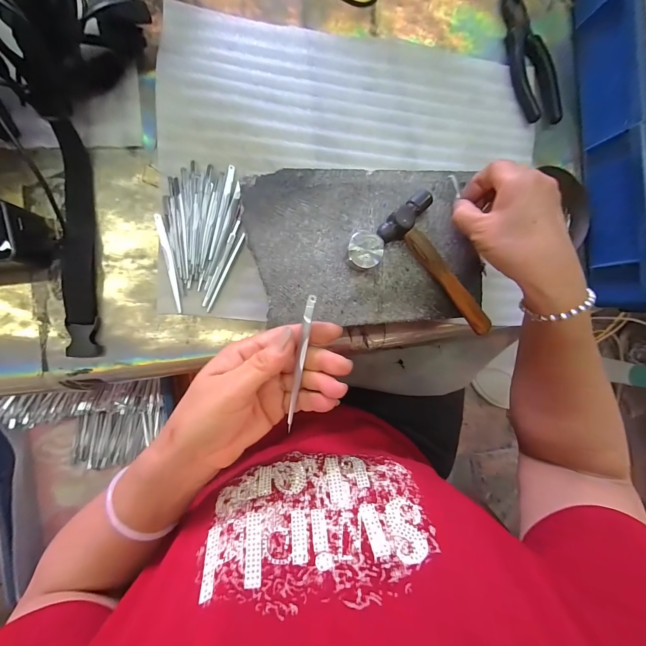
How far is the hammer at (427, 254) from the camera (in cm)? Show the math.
Edge pixels: (415, 194), (480, 335)
True size across the view ≈ 15.6 cm
Size in pixels = √((480 − 415)² + (335 − 194)²) = 155 px
Focal length ≈ 300 px
Distance = focal length × true size ÷ size in pixels = 300 × 15.6 ÷ 155 = 30.2 cm
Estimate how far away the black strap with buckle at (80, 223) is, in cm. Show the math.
Edge pixels: (69, 118), (85, 358)
True size across the view ≈ 23.7 cm
Size in pixels = √((85 − 69)² + (358 − 118)²) = 241 px
Distance = focal length × true size ÷ size in pixels = 300 × 23.7 ÷ 241 = 29.5 cm
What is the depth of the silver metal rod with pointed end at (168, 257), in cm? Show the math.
Edge pixels: (157, 213), (182, 312)
True size across the view ≈ 10.8 cm
Size in pixels = √((182 − 157)² + (312 − 213)²) = 102 px
Distance = focal length × true size ÷ size in pixels = 300 × 10.8 ÷ 102 = 31.8 cm
